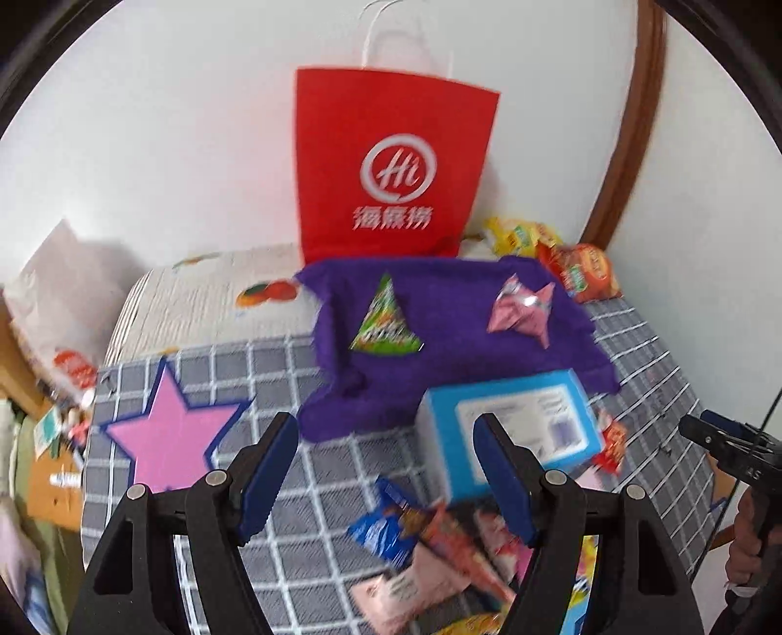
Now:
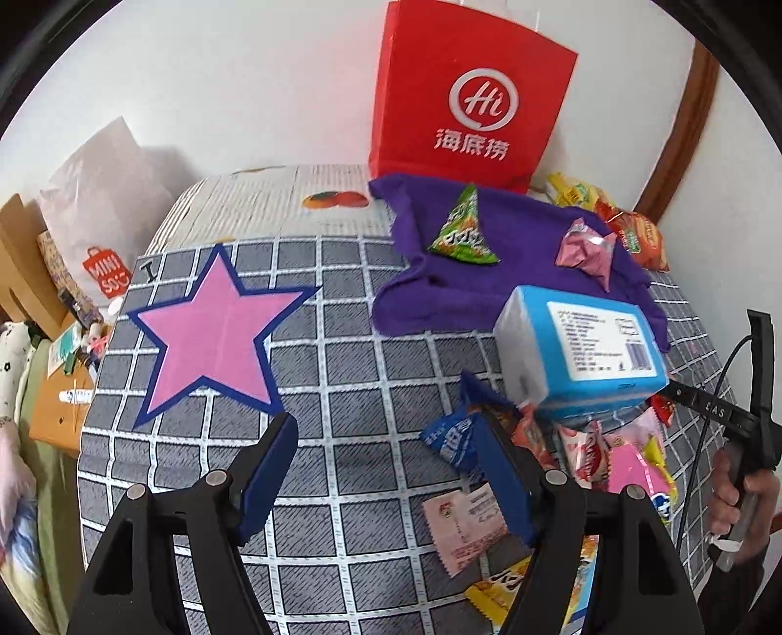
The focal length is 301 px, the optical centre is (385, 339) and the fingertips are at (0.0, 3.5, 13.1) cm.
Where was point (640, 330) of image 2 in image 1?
[570, 401]
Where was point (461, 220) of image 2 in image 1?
[379, 313]
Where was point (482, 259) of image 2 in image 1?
[404, 348]
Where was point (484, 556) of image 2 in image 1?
[414, 623]
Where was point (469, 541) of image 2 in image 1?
[395, 614]
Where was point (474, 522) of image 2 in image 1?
[397, 601]
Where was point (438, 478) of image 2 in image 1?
[365, 566]
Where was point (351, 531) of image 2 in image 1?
[300, 608]
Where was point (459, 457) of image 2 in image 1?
[380, 550]
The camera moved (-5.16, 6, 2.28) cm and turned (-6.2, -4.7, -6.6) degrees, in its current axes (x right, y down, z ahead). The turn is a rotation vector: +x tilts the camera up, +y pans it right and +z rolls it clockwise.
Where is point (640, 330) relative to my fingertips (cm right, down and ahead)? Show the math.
In image 1: (570, 401)
Lens distortion: too large to triangulate
Estimated depth ≈ 19.8 cm
Right of the camera ≈ 23.0 cm
Down from the camera ≈ -0.8 cm
Offset = (right, down, depth) - fingertips = (23.0, -0.8, 19.8) - (0.0, 3.5, 13.1) = (23.0, -4.3, 6.7) cm
Between the fingers? no
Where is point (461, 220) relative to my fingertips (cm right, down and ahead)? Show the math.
In image 1: (379, 313)
Lens distortion: too large to triangulate
Estimated depth ≈ 27.2 cm
Right of the camera ≈ 7.5 cm
Down from the camera ≈ -11.7 cm
Offset = (right, down, depth) - fingertips = (7.5, -11.7, 27.2) - (0.0, 3.5, 13.1) = (7.5, -15.2, 14.1) cm
Between the fingers? no
